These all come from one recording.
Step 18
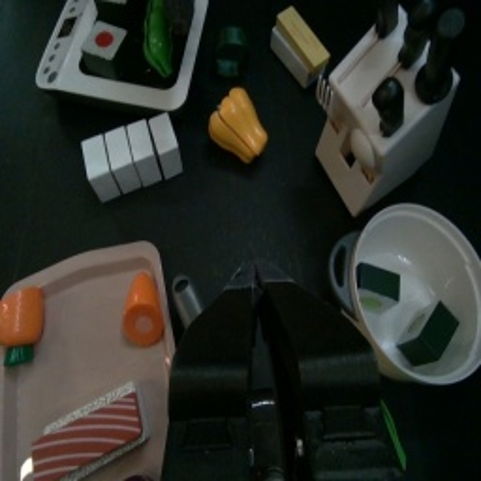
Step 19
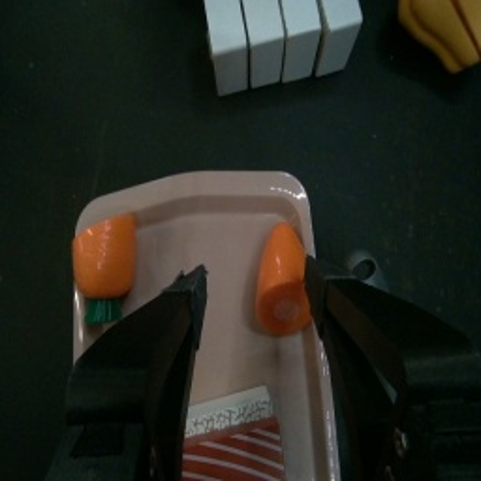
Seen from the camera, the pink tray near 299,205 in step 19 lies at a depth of 17.9 cm.
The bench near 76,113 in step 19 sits 20.5 cm from the camera.
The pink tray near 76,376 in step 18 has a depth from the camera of 25.4 cm.
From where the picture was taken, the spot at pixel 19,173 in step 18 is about 32.0 cm away.
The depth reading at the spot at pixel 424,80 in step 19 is 19.9 cm.
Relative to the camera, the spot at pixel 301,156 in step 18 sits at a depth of 33.9 cm.
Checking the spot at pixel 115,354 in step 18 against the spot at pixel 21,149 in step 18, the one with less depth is the spot at pixel 115,354 in step 18.
